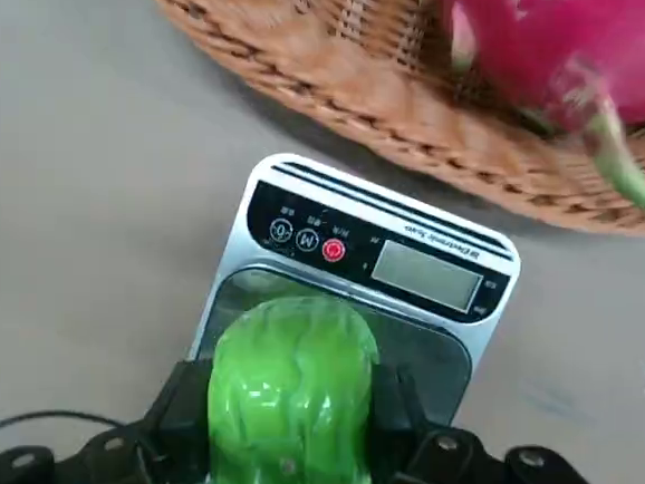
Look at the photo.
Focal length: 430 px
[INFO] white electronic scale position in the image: 412,351
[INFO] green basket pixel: green basket not visible
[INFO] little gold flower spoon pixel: no little gold flower spoon visible
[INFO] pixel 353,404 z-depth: 5 inches
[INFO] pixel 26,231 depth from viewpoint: 10 inches
